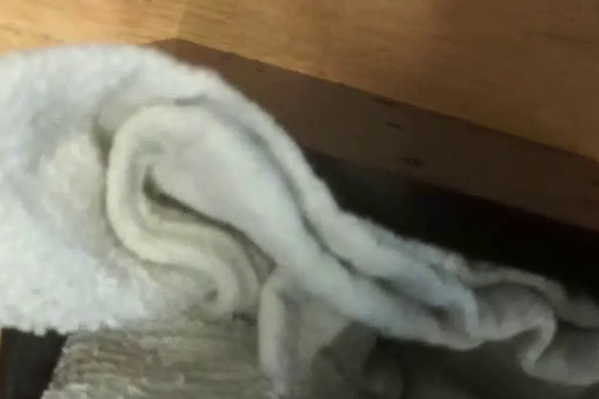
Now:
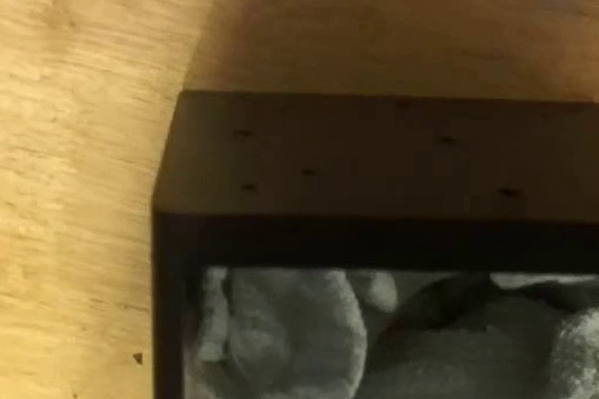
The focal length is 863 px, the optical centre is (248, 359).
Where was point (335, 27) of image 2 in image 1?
[408, 5]
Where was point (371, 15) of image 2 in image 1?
out of view
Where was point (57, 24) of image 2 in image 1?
out of view
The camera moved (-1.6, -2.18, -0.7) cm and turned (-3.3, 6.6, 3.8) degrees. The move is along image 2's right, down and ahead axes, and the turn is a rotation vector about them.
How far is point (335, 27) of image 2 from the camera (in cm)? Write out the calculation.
Match in image 1: (408, 5)
Lens distortion: small
Corrected for the turn = (408, 5) rotated by (3.3, -6.6, -3.8) degrees = (284, -56)
Parallax in y = -56 − 27 = -83 px
Pixels from centre = -56 − 359 = -415 px
Depth = (focal length × move down − pixels from centre × move ahead) ÷ parallax = (863 × (-2.18) − (-415) × (-0.7)) ÷ (-83) = (-1881.34 − 290.5) ÷ (-83) = -2171.84 ÷ (-83) = 26.2 cm
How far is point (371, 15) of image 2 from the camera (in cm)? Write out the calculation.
Match in image 1: out of view, so can't triangulate
Depth ≈ 26.2 cm
